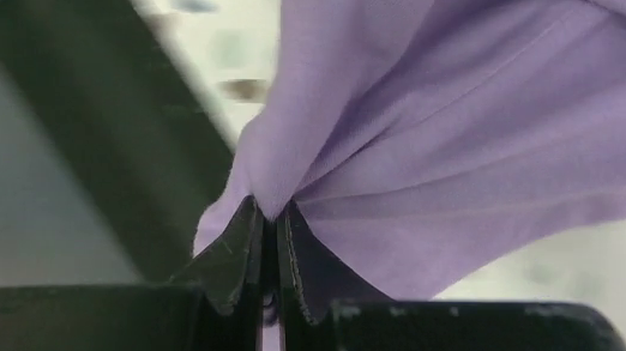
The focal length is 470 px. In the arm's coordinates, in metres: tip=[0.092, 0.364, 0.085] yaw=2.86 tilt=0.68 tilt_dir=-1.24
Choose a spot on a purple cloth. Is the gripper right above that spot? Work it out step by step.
Purple cloth: pixel (453, 116)
Going straight down, the gripper lands at: (299, 181)
Error right in the image ≈ 0.047 m
Error up in the image ≈ 0.022 m
Image right, in the arm's axes = (cos(yaw), sin(yaw)) = (cos(2.86), sin(2.86)) = (-0.961, 0.278)
Image up, in the arm's axes = (-sin(yaw), cos(yaw)) = (-0.278, -0.961)
Move = error right * image right + error up * image up = 0.047 * (-0.961, 0.278) + 0.022 * (-0.278, -0.961) = (-0.051, -0.008) m
Target = tip + move = (0.092, 0.364) + (-0.051, -0.008) = (0.041, 0.356) m
Length of the move = sqrt((-0.051)^2 + (-0.008)^2) = 0.052 m
Lined up (within 0.02 m)? 0.052 >= 0.02, so no
